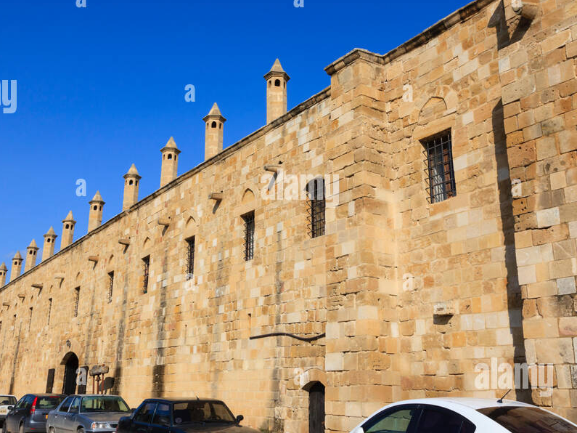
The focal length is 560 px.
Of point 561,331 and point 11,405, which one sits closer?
point 561,331

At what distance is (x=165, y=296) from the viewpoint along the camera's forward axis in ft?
67.1

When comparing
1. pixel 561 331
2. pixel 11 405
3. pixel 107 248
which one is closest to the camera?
pixel 561 331

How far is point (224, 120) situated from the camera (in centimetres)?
2045

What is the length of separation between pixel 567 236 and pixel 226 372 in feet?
35.6

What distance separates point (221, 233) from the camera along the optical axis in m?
17.9

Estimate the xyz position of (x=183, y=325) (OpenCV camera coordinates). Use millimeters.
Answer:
(-3565, 3686, 18882)

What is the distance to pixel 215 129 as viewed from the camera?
20108 millimetres

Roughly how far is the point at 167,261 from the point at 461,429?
54.9 feet

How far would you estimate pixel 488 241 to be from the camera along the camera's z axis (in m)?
10.0

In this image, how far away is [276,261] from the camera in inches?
594

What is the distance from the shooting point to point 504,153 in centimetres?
1004

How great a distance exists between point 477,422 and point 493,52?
25.2 ft

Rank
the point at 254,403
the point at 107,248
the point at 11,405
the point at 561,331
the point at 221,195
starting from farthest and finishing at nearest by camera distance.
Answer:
the point at 107,248 > the point at 11,405 > the point at 221,195 > the point at 254,403 > the point at 561,331

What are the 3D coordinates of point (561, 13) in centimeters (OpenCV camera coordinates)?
(441, -328, 893)

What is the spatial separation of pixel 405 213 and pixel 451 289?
6.73ft

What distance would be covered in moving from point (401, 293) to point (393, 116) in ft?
13.1

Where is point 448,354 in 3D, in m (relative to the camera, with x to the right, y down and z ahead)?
(3.00, 2.58, 10.34)

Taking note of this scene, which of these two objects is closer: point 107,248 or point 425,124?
point 425,124

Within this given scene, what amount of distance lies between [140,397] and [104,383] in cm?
360

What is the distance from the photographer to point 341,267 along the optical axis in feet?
39.3

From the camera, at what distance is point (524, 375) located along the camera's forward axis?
350 inches

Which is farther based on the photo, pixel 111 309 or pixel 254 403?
pixel 111 309
